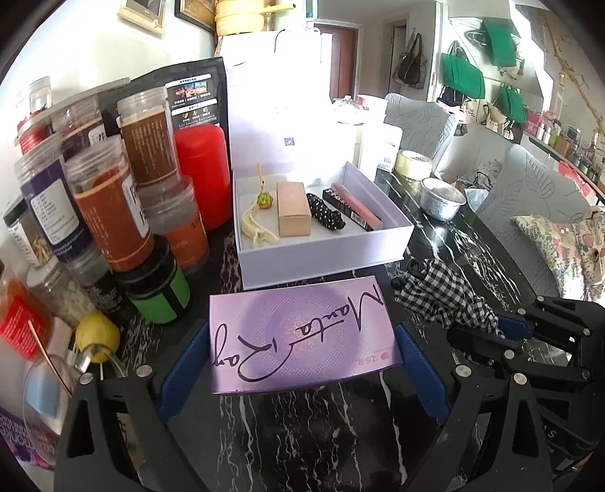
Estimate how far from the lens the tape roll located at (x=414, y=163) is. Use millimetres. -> 497 mm or so.
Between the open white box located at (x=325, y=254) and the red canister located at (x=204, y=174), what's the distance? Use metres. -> Close to 0.192 m.
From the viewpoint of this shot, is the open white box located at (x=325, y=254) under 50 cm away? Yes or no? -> yes
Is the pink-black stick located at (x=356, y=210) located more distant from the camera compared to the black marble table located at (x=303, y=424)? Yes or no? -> yes
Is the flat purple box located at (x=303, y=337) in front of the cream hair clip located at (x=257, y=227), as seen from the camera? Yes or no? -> yes
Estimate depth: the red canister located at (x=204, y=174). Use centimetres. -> Roughly 28.0 cm from the viewpoint.
